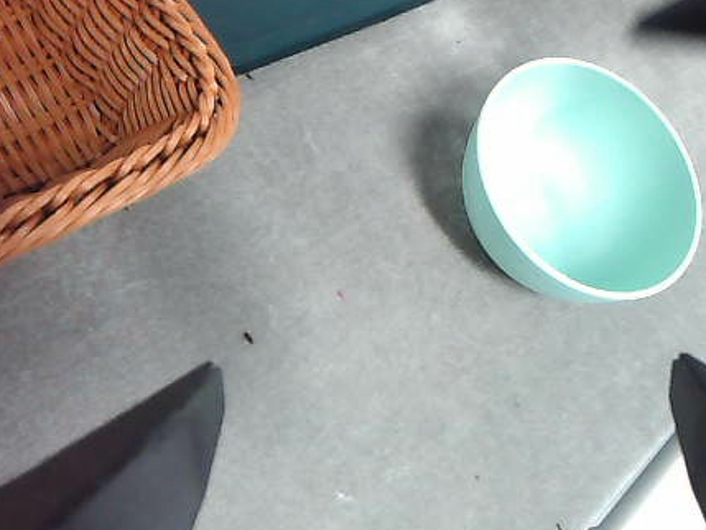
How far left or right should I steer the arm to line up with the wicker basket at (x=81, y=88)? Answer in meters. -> 0.149 meters left.
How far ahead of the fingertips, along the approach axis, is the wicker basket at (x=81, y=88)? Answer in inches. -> Approx. 7.6 inches.
